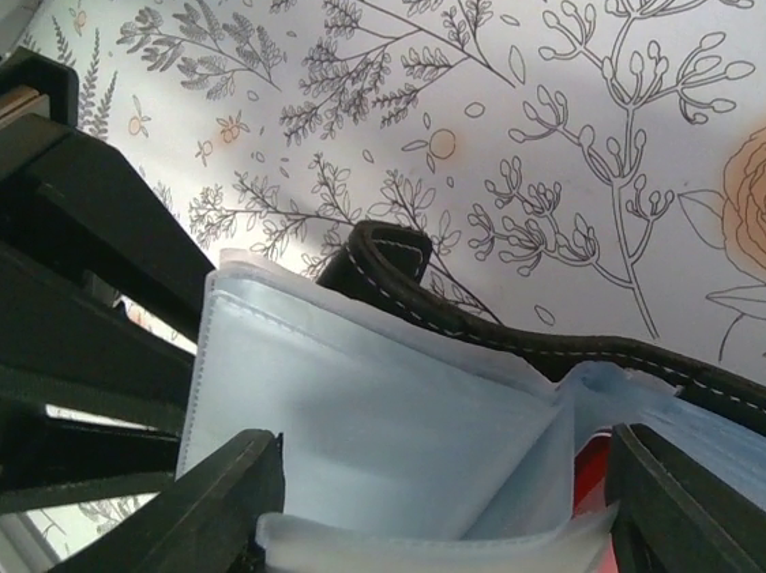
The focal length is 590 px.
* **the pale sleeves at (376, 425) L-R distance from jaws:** left by 12 millimeters
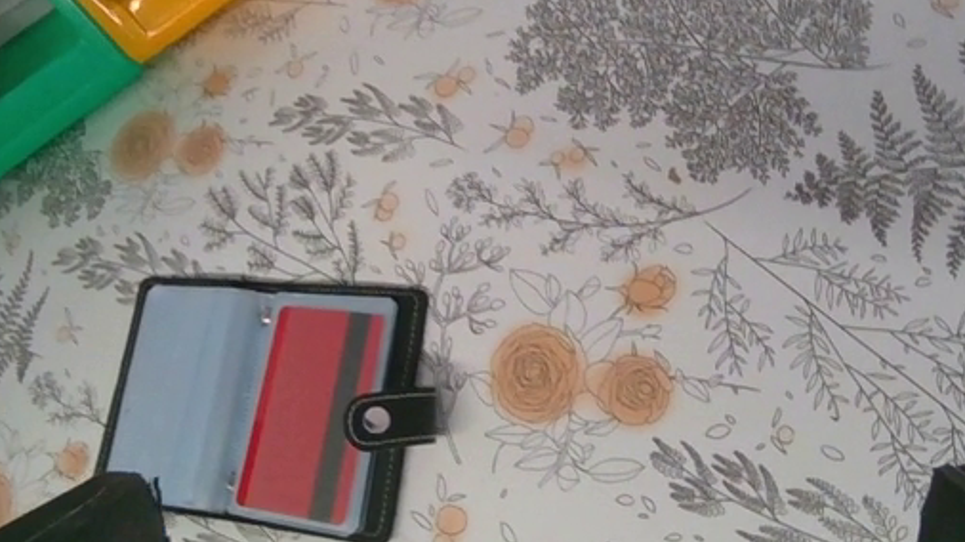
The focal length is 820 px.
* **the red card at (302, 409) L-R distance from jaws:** left by 104 millimeters
